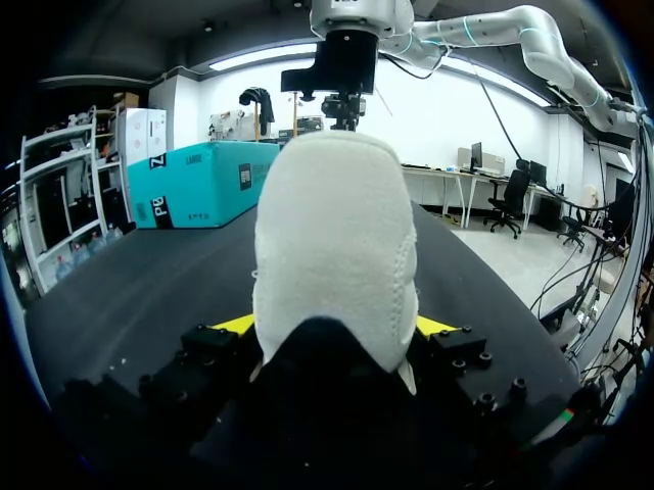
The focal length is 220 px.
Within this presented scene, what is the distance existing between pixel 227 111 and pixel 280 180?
3.840 metres

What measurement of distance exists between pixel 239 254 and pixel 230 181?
0.194 m

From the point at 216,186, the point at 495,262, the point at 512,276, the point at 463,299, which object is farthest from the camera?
the point at 495,262

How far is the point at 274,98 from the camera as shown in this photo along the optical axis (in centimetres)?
264.3

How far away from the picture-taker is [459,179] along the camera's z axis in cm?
247.3

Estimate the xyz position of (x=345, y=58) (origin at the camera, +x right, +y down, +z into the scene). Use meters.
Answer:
(0.015, -0.189, 0.165)

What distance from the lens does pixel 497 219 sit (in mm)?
2587

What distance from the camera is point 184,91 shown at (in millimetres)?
2248

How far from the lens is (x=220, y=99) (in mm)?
2713

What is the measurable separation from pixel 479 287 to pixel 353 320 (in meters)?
0.196

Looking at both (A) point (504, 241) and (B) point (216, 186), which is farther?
(A) point (504, 241)

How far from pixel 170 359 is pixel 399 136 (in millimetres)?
3280

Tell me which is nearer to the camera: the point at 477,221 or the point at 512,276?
the point at 512,276

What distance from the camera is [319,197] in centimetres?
6.3

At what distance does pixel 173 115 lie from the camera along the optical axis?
2.184 metres

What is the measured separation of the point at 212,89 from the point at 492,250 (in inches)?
188.88

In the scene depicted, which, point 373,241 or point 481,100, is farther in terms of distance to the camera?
point 481,100

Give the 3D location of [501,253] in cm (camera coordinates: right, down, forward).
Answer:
(185.6, 15.0, 181.8)

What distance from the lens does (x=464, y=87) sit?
2.280 metres

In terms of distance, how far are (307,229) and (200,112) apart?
423.2 cm

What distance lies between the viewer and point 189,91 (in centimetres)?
236.3

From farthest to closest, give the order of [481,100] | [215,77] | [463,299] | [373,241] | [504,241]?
1. [215,77]
2. [481,100]
3. [504,241]
4. [463,299]
5. [373,241]

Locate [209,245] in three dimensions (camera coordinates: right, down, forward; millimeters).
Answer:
(-182, 8, 286)
